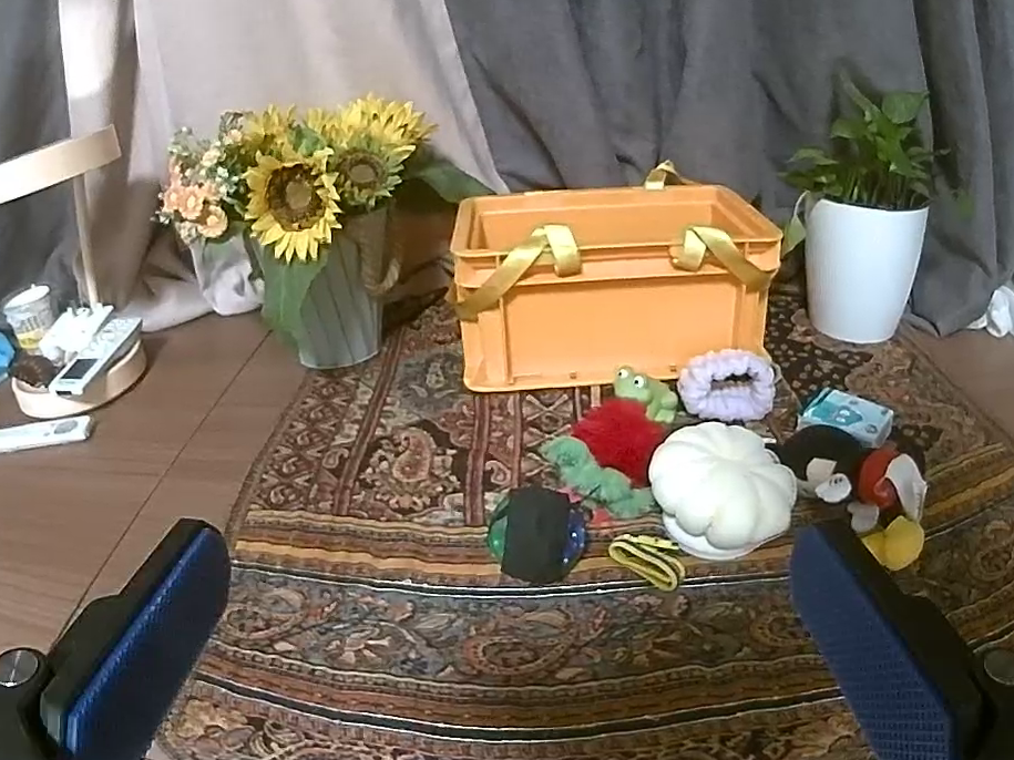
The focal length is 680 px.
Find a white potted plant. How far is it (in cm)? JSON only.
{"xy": [864, 188], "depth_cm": 62.2}
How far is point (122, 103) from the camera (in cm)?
74.0
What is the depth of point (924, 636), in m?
0.070
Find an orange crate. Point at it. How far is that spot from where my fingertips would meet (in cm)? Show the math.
Where the fingertips would meet: at (508, 505), depth ≈ 13.1 cm
Orange crate: at (649, 279), depth ≈ 57.9 cm
Forward = object depth − fingertip depth = 57.9 − 13.1 = 44.8 cm
Right of the fingertips ≈ 12.1 cm
Down from the fingertips ≈ -7.7 cm
Total distance = √(forward² + right² + down²) = √(44.8² + 12.1² + (-7.7)²) = 47.0 cm
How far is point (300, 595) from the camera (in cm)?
41.1
